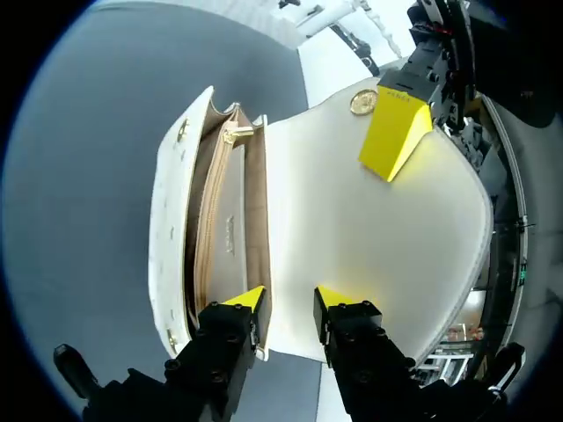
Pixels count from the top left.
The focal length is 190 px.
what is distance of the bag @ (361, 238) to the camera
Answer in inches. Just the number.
3.4

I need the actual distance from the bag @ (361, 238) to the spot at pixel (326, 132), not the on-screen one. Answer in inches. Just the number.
2.6

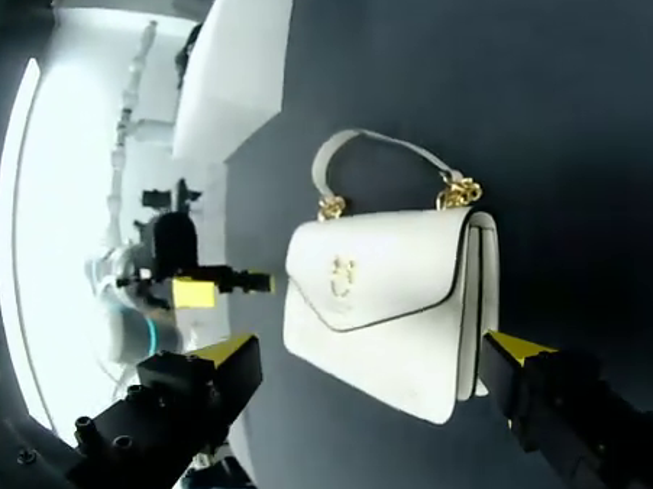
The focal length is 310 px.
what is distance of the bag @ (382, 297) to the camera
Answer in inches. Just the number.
7.7

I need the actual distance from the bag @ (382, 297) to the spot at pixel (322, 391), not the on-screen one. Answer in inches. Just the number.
9.5

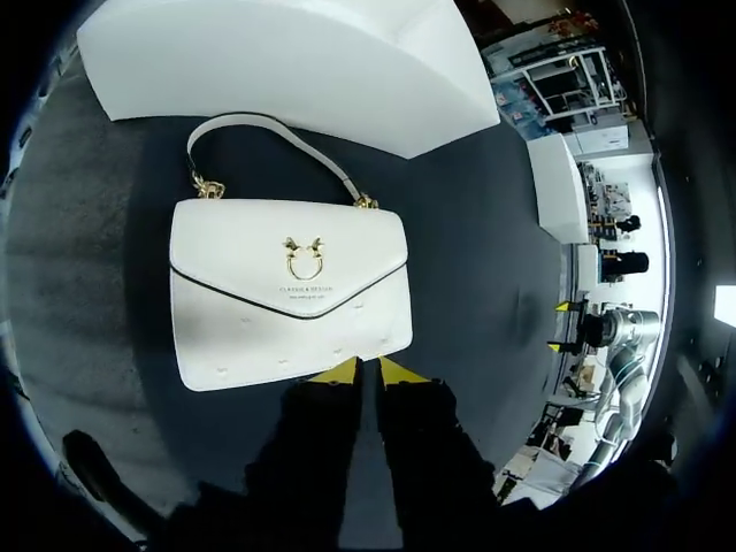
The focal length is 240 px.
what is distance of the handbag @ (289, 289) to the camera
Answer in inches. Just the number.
6.3

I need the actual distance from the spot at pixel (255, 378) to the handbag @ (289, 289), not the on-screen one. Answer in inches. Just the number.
2.7

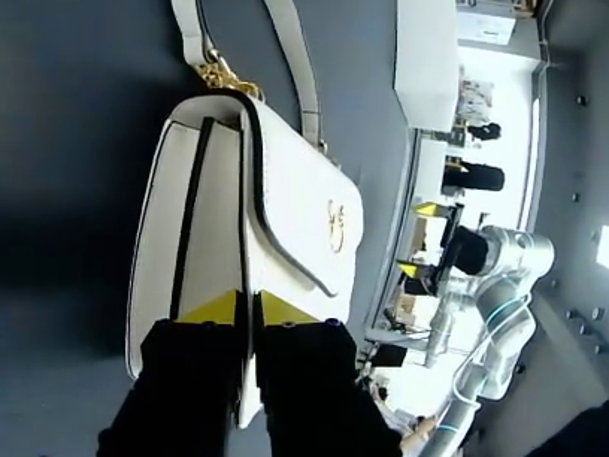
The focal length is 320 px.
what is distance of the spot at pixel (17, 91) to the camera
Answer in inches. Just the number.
2.6

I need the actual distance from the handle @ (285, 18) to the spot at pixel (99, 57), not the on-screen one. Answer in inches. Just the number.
5.8

